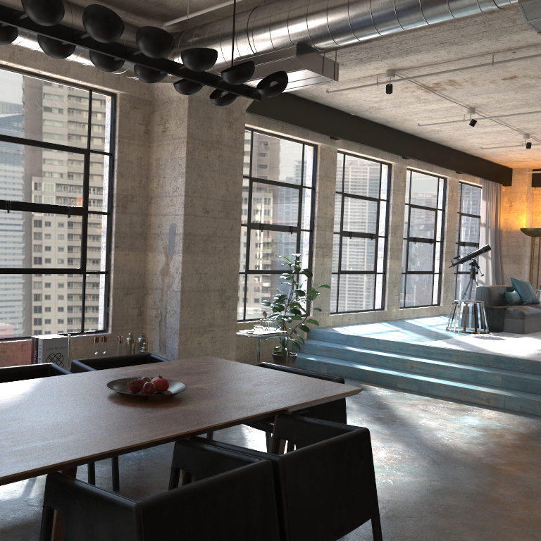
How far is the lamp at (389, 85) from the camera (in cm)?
710.8
